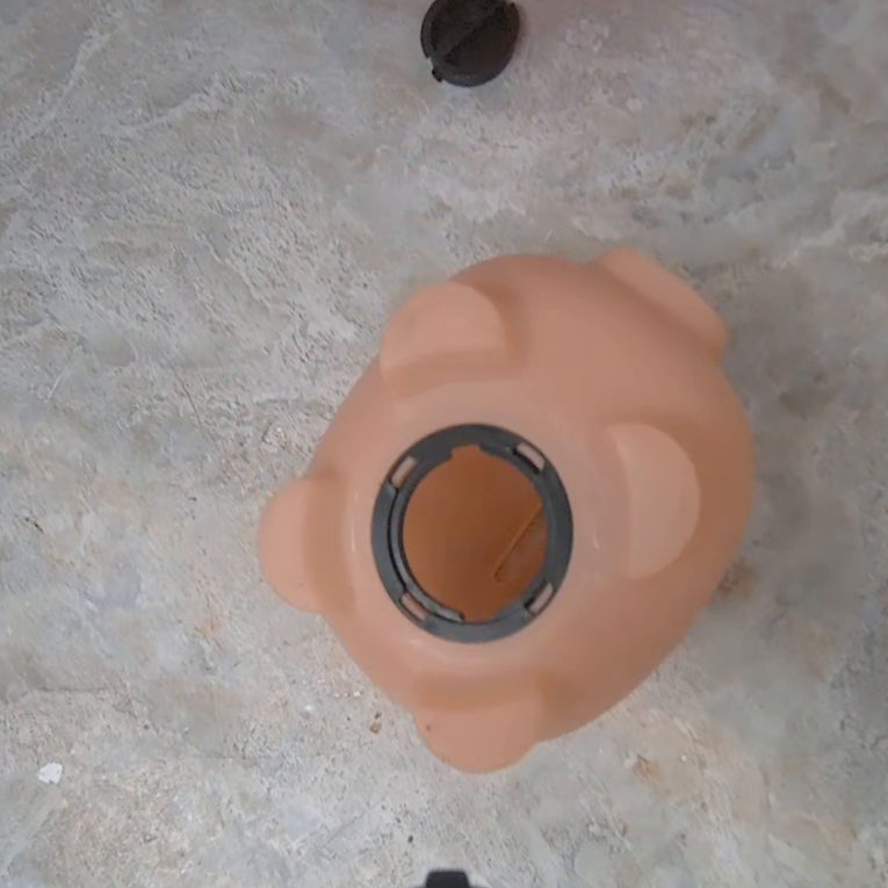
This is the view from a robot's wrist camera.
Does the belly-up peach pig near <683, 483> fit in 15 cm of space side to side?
yes
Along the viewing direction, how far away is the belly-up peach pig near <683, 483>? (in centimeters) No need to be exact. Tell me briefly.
The camera sees the belly-up peach pig near <683, 483> at a depth of 15 cm.
